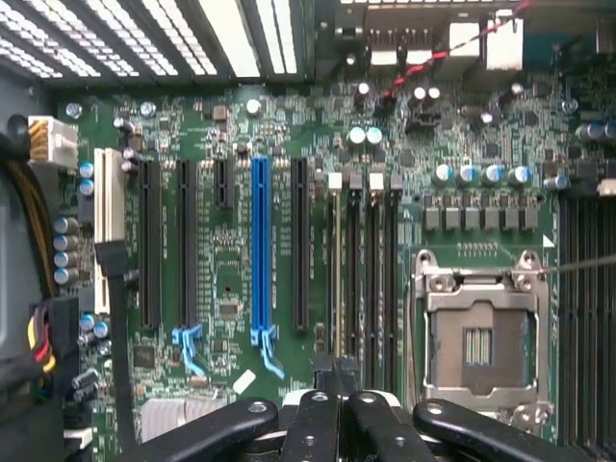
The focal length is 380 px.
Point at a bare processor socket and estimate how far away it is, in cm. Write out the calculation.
Pixel: (476, 338)
Edge pixels: (425, 341), (548, 337)
Size in the image = sqrt((548 - 425)^2 + (341 - 337)^2) = 123 px
Actual size: about 6.7 cm
Depth = focal length * actual size / size in the image = 380 * 6.7 / 123 = 20.7 cm
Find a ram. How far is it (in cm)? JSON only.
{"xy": [334, 269], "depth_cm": 20.6}
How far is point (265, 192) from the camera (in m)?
0.200
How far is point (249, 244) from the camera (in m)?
0.209
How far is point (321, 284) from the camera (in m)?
0.208
